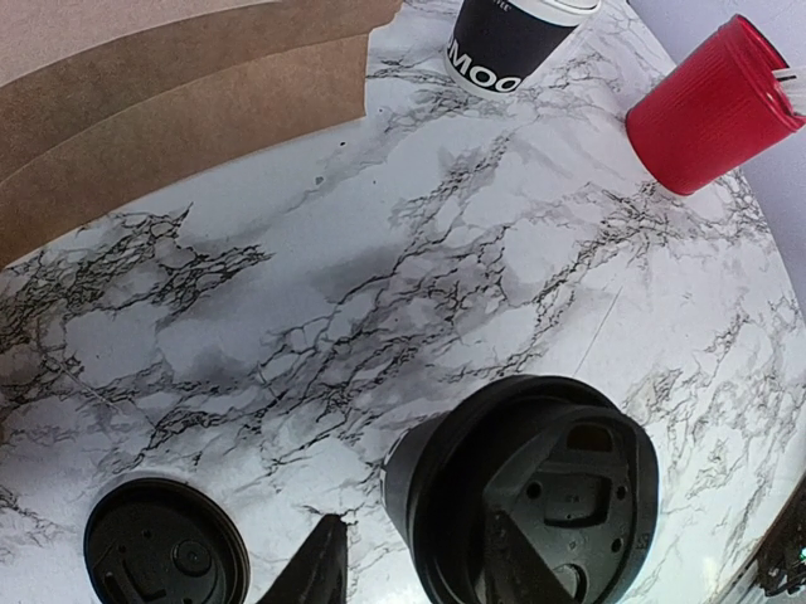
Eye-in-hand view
Q: Which of the two, the red cylinder or the lid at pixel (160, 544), is farther from the gripper's fingertips right now?
A: The red cylinder
Q: For a robot that picked up the brown cardboard box at pixel (160, 103), which way would it carry it to reach the red cylinder, left or right in the frame?
A: Right
Q: In the image, which vertical direction moves the gripper toward the brown cardboard box at pixel (160, 103)?
A: Up
Q: What depth direction, closer to the camera or farther from it, takes the red cylinder to the brown cardboard box at pixel (160, 103)?
A: Closer
